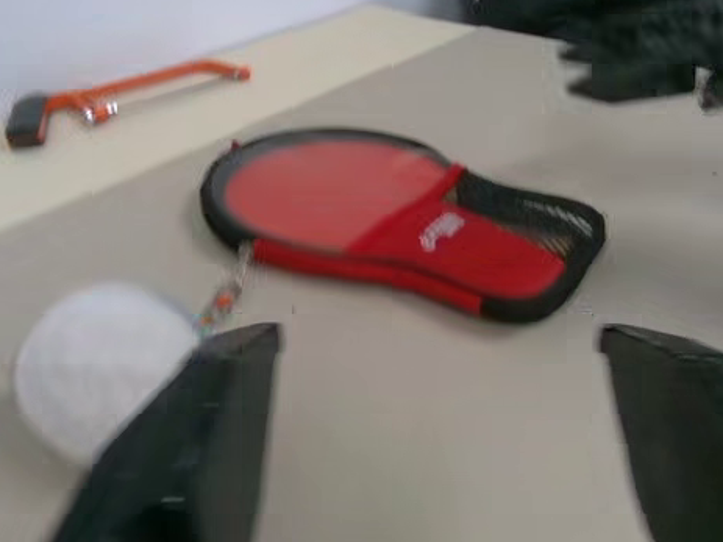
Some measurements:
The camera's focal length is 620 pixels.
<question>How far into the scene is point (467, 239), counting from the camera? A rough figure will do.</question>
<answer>~364 mm</answer>
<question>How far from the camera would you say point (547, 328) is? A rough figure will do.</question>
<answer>~325 mm</answer>
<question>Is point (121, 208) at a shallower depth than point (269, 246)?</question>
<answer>no</answer>
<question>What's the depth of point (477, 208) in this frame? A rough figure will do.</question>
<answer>~398 mm</answer>
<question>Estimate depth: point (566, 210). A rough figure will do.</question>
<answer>~389 mm</answer>
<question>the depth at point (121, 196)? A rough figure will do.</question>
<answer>~455 mm</answer>
